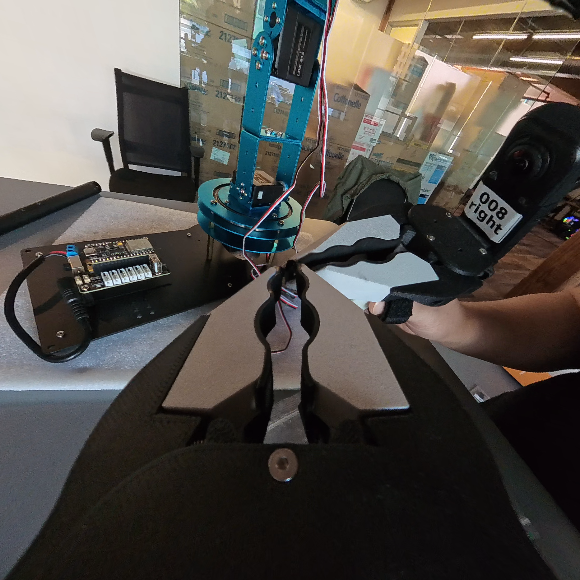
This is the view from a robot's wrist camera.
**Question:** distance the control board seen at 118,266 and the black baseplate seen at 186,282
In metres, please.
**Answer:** 0.060 metres

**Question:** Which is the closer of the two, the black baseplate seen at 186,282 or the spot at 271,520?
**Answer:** the spot at 271,520

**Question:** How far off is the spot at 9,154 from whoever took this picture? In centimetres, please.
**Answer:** 180.6 centimetres

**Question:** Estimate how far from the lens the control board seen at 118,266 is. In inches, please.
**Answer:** 8.7 inches

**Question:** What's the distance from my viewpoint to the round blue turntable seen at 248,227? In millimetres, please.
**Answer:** 249 millimetres

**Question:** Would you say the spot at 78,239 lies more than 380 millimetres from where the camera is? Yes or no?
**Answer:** no

